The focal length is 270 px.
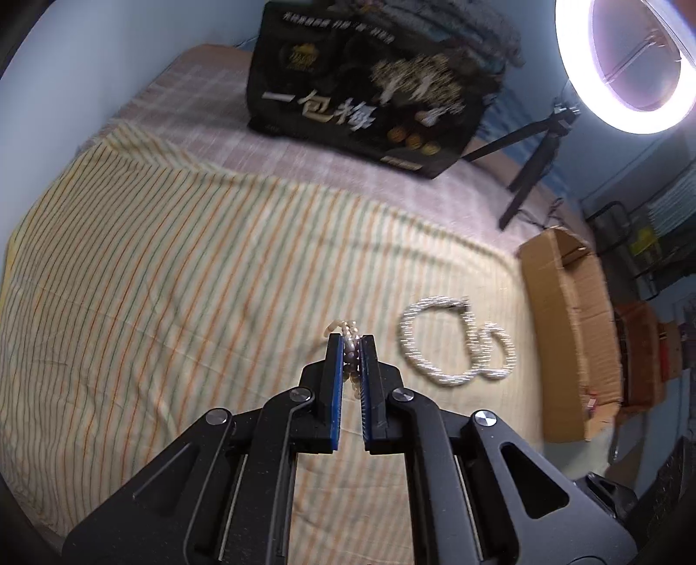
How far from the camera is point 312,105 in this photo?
221 mm

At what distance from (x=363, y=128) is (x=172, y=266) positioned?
21.6cm

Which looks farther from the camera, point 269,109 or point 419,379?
point 269,109

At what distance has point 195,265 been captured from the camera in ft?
0.565

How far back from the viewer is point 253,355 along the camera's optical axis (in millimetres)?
165

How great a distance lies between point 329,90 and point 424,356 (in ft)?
0.828

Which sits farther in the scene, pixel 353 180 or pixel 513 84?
pixel 513 84

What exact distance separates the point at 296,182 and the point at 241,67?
0.263 m

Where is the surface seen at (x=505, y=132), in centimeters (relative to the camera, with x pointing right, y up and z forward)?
(42.2, 38.2, 56.0)

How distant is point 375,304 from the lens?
21.0 centimetres

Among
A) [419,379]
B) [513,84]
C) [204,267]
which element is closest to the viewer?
[204,267]

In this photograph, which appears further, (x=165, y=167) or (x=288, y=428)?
(x=165, y=167)

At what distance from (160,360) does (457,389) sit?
231mm

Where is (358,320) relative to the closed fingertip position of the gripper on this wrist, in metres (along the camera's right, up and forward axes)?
(0.007, 0.000, 0.070)

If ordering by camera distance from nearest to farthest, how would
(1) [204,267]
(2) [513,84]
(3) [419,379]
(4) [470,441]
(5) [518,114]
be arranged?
(4) [470,441]
(1) [204,267]
(3) [419,379]
(5) [518,114]
(2) [513,84]

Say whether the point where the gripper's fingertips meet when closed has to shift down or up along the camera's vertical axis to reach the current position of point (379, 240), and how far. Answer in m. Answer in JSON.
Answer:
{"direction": "up", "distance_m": 0.064}

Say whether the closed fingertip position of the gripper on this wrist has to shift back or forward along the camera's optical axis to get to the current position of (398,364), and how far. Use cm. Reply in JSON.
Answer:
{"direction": "forward", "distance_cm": 6.6}

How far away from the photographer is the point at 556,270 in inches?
9.10

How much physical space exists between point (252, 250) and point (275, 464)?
0.543 ft

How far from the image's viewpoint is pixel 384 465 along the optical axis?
0.528 feet

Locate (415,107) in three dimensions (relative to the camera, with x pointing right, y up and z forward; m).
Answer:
(0.066, 0.165, 0.222)

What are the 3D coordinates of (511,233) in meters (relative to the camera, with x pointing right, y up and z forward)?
(0.229, 0.058, 0.327)

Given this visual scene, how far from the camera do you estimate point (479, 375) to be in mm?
215

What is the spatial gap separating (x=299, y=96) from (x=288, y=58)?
0.042 meters

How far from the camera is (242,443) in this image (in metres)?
0.061

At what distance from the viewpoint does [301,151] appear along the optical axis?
0.252 m

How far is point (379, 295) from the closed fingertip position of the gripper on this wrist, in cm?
8.9
